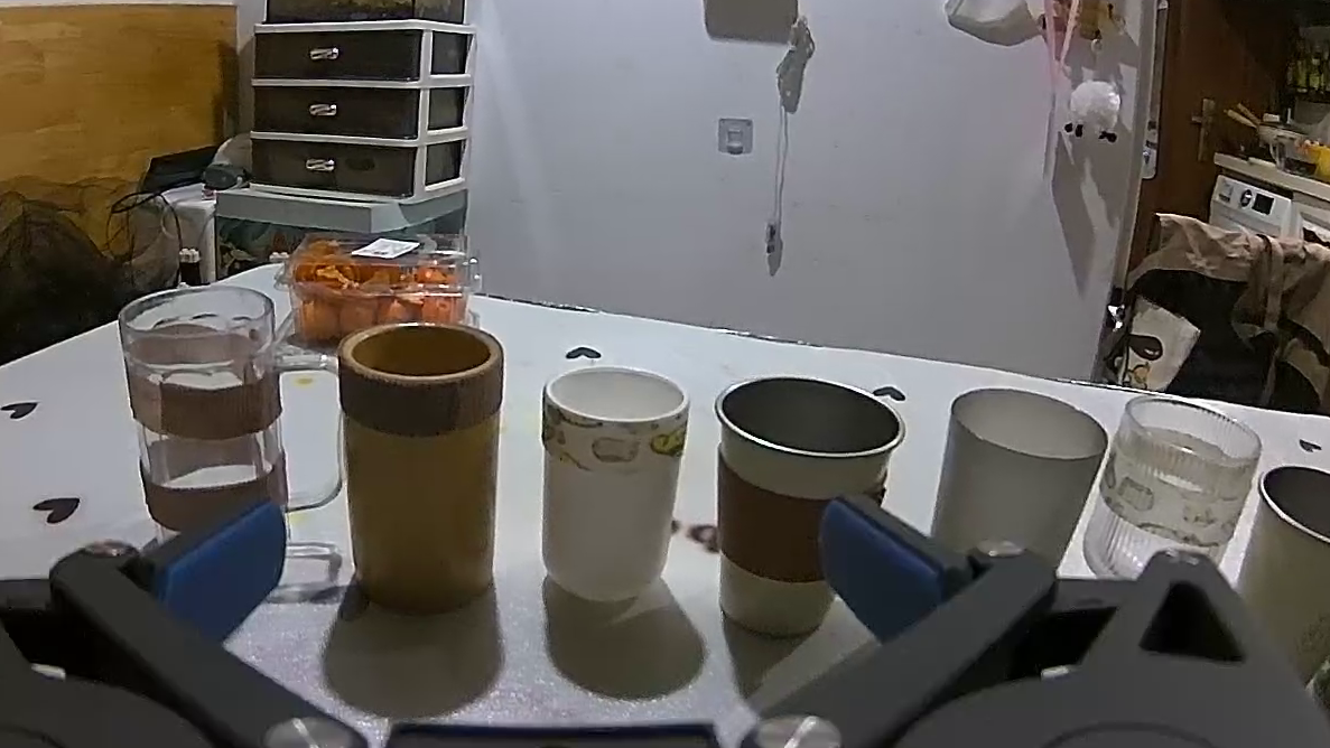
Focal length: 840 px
Q1. Tell me how wide the white paper cup near [613, 424] is. A rough figure will do. Use a full sentence.
A1. From the image, the width of the white paper cup near [613, 424] is estimated at 0.06 m.

Q2. The white paper cup near [613, 424] length? A rough figure will do. Use a full sentence.
A2. The longest measurement of the white paper cup near [613, 424] is around 0.11 m.

Q3. What distance separates the white paper cup near [613, 424] from the camera? A rough figure will do. Use a full sentence.
A3. Relative to the camera, the white paper cup near [613, 424] sits at a depth of 0.34 m.

